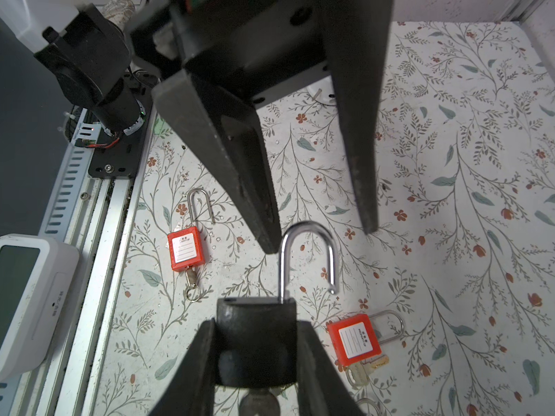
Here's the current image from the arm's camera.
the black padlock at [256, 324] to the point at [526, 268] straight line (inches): 16.3
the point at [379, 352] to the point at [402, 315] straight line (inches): 2.3
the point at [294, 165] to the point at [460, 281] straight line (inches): 10.2
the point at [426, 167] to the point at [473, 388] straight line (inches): 10.3
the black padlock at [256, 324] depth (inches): 3.4
